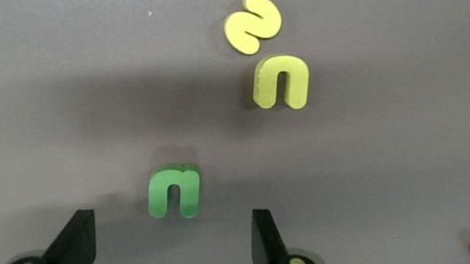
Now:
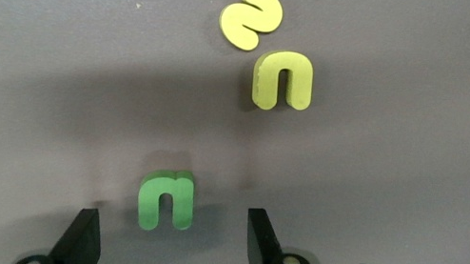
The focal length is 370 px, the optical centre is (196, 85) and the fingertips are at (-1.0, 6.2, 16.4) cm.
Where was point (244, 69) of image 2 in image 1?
[247, 71]
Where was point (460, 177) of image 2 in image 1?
[446, 171]
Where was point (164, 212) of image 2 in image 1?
[172, 202]
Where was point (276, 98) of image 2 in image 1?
[275, 98]
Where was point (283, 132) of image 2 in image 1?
[281, 129]
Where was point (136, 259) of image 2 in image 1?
[146, 245]
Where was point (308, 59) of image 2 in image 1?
[305, 62]
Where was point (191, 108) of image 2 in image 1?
[197, 106]
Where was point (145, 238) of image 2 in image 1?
[154, 226]
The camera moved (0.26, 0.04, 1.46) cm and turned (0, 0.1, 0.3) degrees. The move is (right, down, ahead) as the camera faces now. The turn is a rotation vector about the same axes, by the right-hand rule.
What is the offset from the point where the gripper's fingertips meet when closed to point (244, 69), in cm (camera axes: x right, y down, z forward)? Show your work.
Same point in image 1: (247, 71)
Lens distortion: small
Corrected for the turn = (247, 71) rotated by (0, -0.1, -0.3) degrees = (246, 71)
Disparity in x = 246 − 244 = 2 px, too small to triangulate
Depth by eye ≈ 15.4 cm
Right of the camera = (x − centre x) × depth ÷ focal length = (244 − 196) × 15.4 ÷ 370 = 2.0 cm
Down from the camera = (y − centre y) × depth ÷ focal length = (69 − 85) × 15.4 ÷ 370 = -0.7 cm
Offset = (right, down, depth) − fingertips = (2.0, -0.7, 15.4) − (-1.0, 6.2, 16.4) = (3.0, -6.9, -1.0) cm
Is that point where the fingertips would close? no
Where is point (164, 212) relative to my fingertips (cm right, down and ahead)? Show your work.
Same point in image 1: (172, 202)
Lens distortion: small
Corrected for the turn = (172, 202) rotated by (0, -0.1, -0.3) degrees = (172, 202)
Disparity in y = 202 − 212 = -10 px
Pixels from centre = 202 − 85 = 117 px
Depth = (focal length × move down − pixels from centre × move ahead) ÷ disparity = (370 × 0.04 − 117 × 1.46) ÷ (-10) = (14.8 − 170.82) ÷ (-10) = -156.02 ÷ (-10) = 15.6 cm
Right of the camera = (x − centre x) × depth ÷ focal length = (164 − 196) × 15.6 ÷ 370 = -1.3 cm
Down from the camera = (y − centre y) × depth ÷ focal length = (212 − 85) × 15.6 ÷ 370 = 5.4 cm
Offset = (right, down, depth) − fingertips = (-1.3, 5.4, 15.6) − (-1.0, 6.2, 16.4) = (-0.3, -0.8, -0.8) cm
Is that point where the fingertips would close? yes
